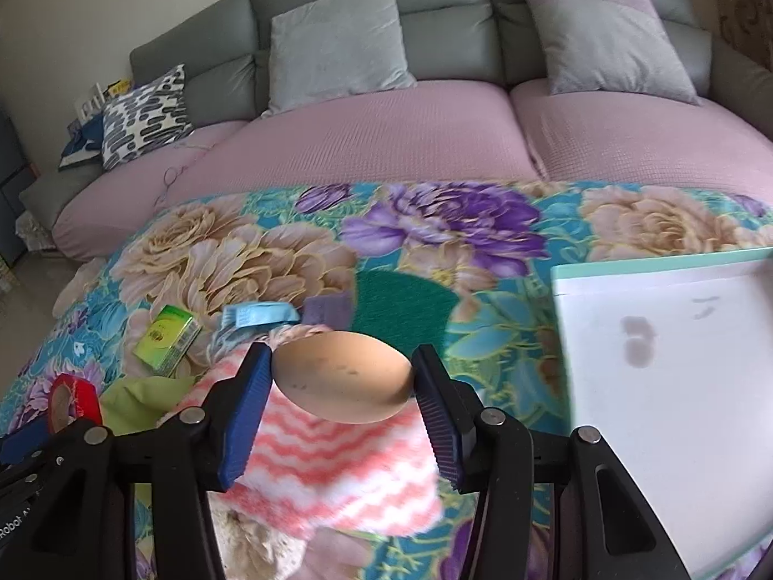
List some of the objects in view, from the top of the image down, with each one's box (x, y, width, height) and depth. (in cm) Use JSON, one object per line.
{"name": "black white patterned pillow", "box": [102, 65, 92, 105], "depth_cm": 101.8}
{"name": "green cloth", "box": [351, 270, 108, 87], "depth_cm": 21.1}
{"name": "blue face mask", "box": [206, 302, 94, 64], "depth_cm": 20.8}
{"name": "green yellow box", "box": [134, 305, 66, 72], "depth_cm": 27.4}
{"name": "pink striped towel", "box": [175, 346, 267, 193], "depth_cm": 12.3}
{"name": "red tape roll", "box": [48, 374, 54, 59], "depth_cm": 14.5}
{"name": "green cloth", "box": [99, 377, 95, 59], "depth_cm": 19.9}

